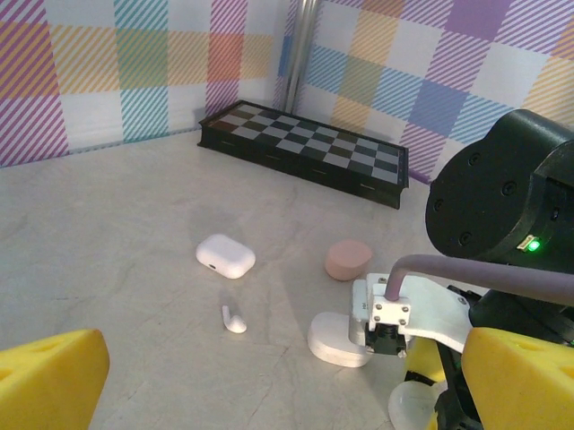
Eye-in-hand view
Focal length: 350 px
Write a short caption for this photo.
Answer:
Robot workspace with chequered board and earbud case
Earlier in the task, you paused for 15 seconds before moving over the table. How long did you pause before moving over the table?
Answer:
I paused for 15 seconds.
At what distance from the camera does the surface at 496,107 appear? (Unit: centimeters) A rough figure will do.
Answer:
62 cm
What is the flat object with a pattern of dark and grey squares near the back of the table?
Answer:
It is a chequered board, like a chessboard, with a black frame.
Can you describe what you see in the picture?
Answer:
A pale tabletop holds a chequered board, a small white case, a white earbud and rounded pink and white objects, with a black and white robot arm at the right, yellow gripper fingers at the edges and colourful plaid panels behind.
